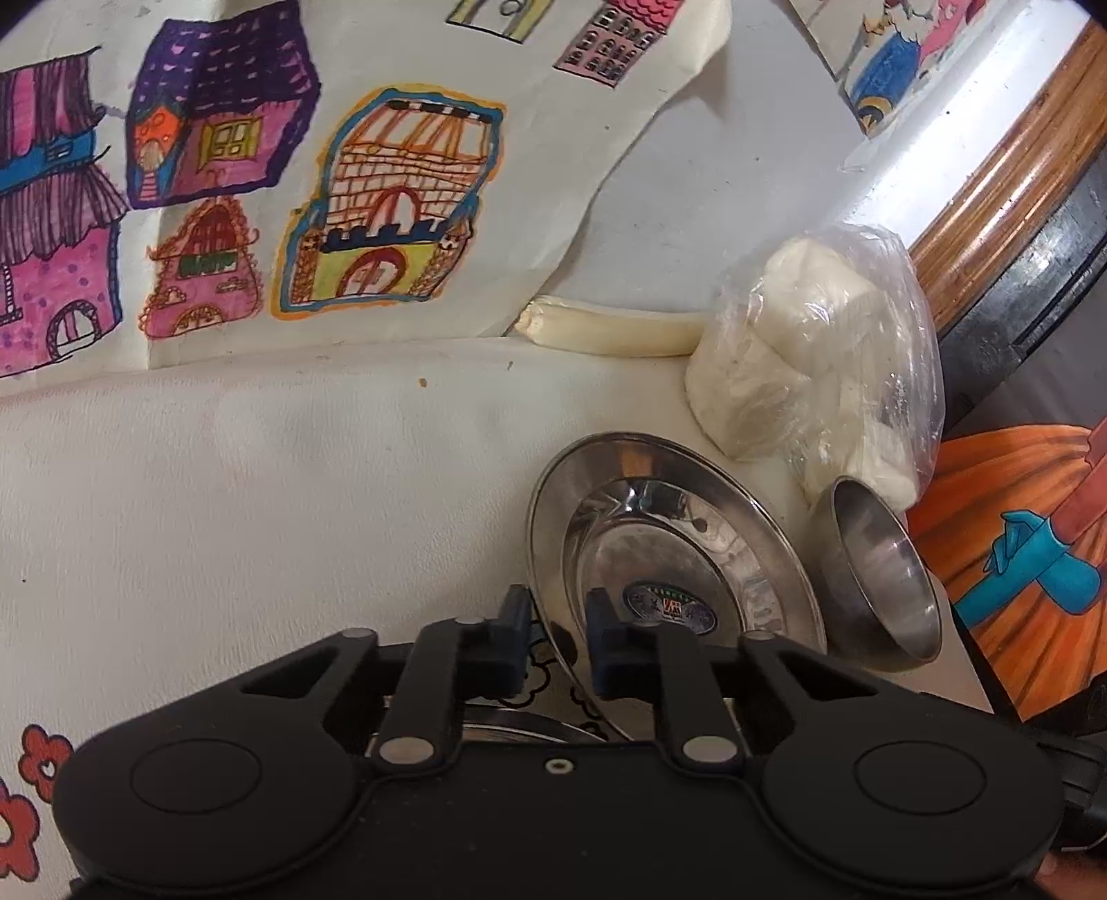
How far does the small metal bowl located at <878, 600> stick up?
The small metal bowl located at <878, 600> stands 2.2 inches high.
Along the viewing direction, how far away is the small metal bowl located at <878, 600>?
From the look of it, the small metal bowl located at <878, 600> is 10.8 inches from the camera.
